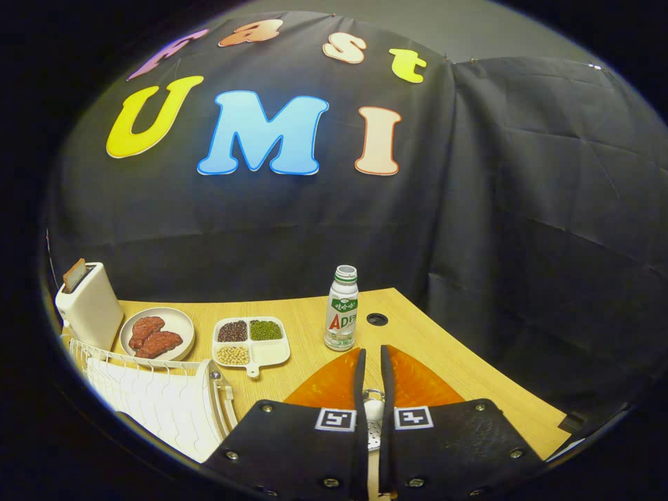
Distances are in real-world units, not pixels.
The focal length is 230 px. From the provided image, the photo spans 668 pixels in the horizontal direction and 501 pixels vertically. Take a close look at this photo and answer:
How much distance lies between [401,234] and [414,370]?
80.6 cm

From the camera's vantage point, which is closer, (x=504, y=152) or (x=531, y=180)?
(x=531, y=180)

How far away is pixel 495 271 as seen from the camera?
65.3cm

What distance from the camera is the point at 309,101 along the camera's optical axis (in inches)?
23.13

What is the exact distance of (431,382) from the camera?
8.3cm

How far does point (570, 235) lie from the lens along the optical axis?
38.2cm

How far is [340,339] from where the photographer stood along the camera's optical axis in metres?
0.400

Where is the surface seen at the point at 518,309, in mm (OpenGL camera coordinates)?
(609, -230, -558)

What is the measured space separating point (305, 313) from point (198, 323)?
0.286 m

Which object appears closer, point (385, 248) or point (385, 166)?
point (385, 166)

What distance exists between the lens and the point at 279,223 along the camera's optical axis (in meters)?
0.690

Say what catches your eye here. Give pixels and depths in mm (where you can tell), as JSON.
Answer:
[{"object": "bottle", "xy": [342, 309], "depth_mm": 374}, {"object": "orange plate", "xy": [335, 386], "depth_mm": 89}, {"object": "spoon", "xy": [374, 414]}, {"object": "table", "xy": [314, 327], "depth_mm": 505}, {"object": "white wire rack", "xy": [154, 396]}]

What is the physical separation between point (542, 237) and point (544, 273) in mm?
133

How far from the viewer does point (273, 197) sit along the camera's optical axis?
65.8 cm

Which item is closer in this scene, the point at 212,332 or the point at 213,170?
the point at 212,332

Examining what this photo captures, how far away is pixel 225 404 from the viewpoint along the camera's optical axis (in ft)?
0.790

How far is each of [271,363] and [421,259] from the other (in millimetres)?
756

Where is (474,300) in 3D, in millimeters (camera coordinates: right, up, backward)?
(522, -219, -724)
